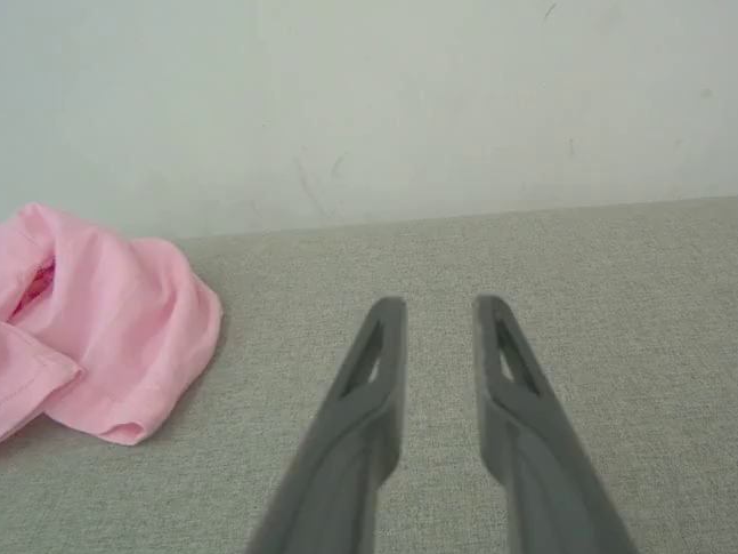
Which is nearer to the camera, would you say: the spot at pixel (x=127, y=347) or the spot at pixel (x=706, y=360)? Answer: the spot at pixel (x=706, y=360)
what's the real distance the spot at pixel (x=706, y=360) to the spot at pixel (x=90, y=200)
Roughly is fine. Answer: 58 cm
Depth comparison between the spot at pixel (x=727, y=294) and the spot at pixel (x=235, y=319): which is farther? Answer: the spot at pixel (x=235, y=319)
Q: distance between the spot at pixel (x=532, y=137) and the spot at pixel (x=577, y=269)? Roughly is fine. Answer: 22 cm
